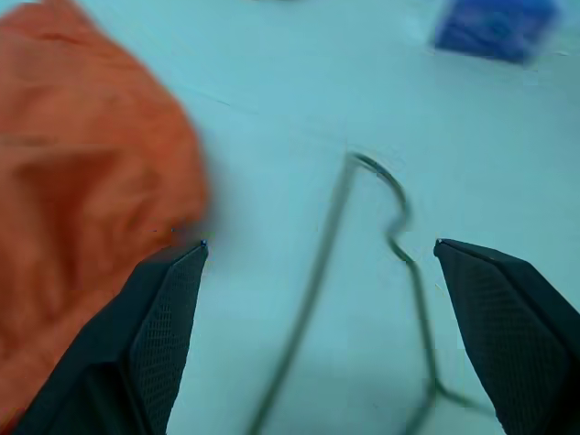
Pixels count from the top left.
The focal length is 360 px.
- distance to the spot at <449, 41> minus distance to the spot at <159, 215>: 8 inches.
- distance to the spot at <324, 271> minus distance to the spot at <510, 376>: 6 inches.
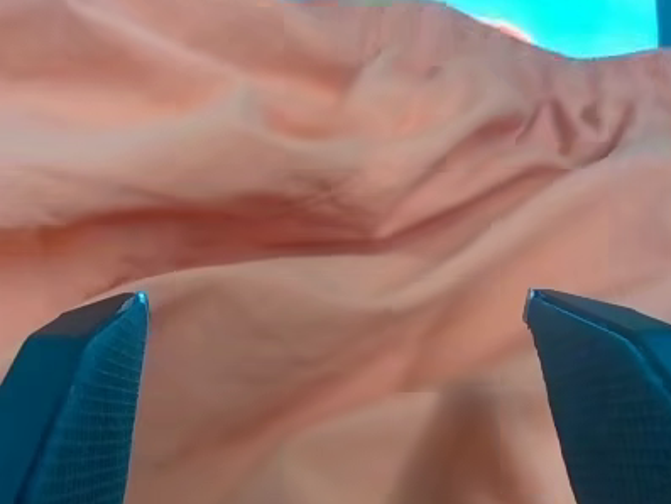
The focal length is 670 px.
- distance to the spot at <414, 197> minus distance to the spot at <75, 462>: 3 inches.
- distance to the spot at <56, 41> minus distance to the spot at <43, 203>: 1 inch.
